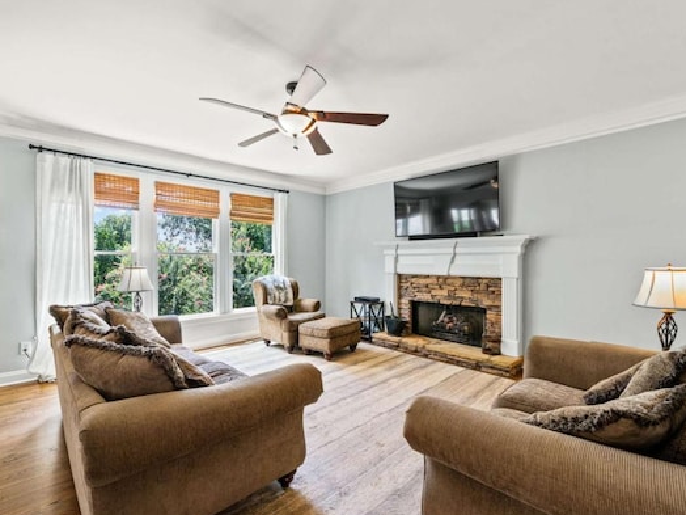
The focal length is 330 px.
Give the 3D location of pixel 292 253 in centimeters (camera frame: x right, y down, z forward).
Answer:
(-90, -6, 563)

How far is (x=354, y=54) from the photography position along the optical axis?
7.55ft

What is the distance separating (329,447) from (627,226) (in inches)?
134

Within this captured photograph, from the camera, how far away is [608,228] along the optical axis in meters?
3.52

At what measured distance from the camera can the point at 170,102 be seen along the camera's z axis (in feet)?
9.32

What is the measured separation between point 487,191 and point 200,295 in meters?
3.98

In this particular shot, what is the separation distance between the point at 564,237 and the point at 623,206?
20.9 inches

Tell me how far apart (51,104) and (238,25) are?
2114mm

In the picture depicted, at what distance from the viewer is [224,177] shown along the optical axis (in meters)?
4.74

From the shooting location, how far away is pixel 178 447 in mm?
1188

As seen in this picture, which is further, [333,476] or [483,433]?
[333,476]

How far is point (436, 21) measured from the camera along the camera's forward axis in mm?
2034

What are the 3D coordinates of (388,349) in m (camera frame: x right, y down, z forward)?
(0.60, 1.28, 4.67)

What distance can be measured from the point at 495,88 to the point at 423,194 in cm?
192

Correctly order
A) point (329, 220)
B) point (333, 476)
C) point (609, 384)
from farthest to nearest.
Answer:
1. point (329, 220)
2. point (333, 476)
3. point (609, 384)

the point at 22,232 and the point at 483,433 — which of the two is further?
the point at 22,232

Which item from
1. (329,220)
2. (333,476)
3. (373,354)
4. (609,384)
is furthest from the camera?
(329,220)

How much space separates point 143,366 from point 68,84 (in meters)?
2.55

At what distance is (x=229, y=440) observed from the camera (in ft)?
4.78

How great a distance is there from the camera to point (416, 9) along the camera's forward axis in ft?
6.33

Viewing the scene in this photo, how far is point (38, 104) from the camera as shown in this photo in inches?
108

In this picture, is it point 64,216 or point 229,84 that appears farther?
point 64,216

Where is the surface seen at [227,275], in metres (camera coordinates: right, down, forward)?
(-1.75, 0.28, 4.80)
